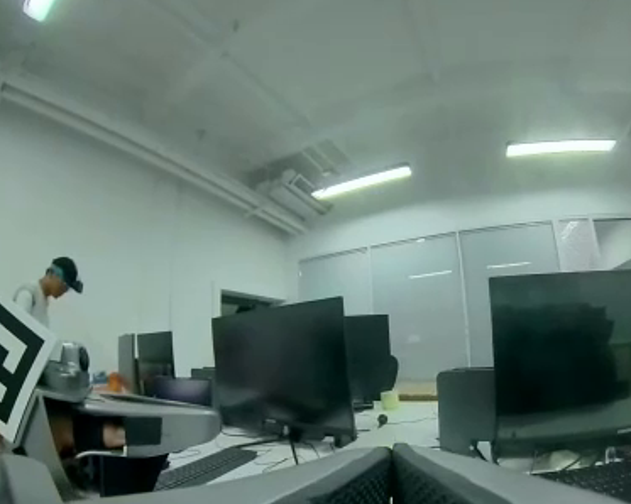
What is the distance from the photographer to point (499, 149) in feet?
10.133

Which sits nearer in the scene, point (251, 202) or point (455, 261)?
point (455, 261)

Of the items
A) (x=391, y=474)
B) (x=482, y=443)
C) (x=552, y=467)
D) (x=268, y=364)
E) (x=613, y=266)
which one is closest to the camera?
(x=391, y=474)

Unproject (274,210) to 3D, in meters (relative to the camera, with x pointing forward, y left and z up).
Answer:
(3.898, 0.588, 0.600)

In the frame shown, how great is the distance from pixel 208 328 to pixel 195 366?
0.467m

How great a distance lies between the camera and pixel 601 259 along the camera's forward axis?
199.2cm

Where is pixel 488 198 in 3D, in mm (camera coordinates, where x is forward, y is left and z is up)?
(3006, -2245, 838)

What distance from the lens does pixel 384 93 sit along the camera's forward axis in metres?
2.792

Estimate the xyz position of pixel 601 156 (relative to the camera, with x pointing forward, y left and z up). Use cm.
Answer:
(225.2, -379.1, 170.9)

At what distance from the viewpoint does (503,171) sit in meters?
2.989

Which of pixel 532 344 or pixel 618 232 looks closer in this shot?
pixel 532 344

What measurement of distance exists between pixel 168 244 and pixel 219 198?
100.2 cm

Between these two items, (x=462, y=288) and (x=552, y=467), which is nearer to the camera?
(x=552, y=467)

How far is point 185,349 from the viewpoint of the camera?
2.728 m

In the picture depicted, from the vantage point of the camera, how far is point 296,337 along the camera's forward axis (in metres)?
0.726

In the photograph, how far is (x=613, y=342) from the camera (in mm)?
276

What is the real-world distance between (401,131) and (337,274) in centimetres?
220.8

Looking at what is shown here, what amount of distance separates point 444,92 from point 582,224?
2401 millimetres

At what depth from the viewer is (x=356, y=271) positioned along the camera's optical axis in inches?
147.17

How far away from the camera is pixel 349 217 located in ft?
13.420

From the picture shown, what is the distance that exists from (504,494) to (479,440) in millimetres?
686

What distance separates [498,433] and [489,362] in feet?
8.998

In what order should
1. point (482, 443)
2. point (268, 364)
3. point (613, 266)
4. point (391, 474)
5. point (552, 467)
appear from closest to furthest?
point (391, 474) < point (552, 467) < point (482, 443) < point (268, 364) < point (613, 266)
